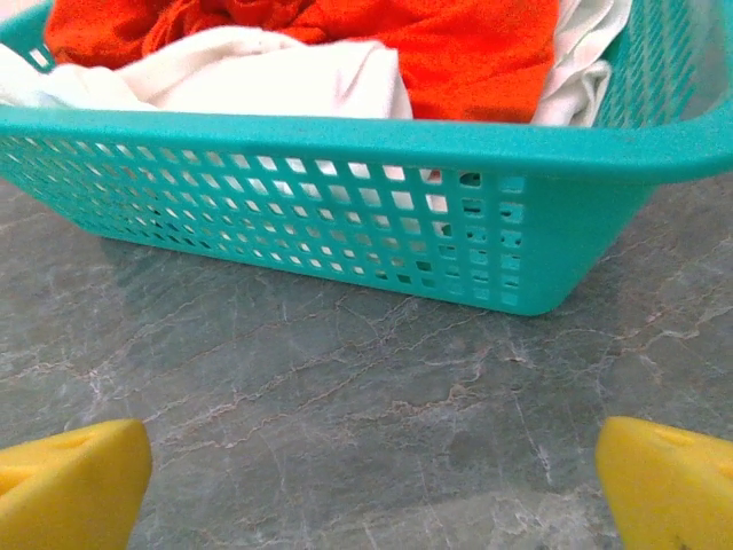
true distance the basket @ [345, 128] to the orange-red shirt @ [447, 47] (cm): 18.1
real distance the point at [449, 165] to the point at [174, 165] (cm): 10.3
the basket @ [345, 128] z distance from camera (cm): 10.9
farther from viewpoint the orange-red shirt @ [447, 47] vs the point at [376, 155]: orange-red shirt @ [447, 47]
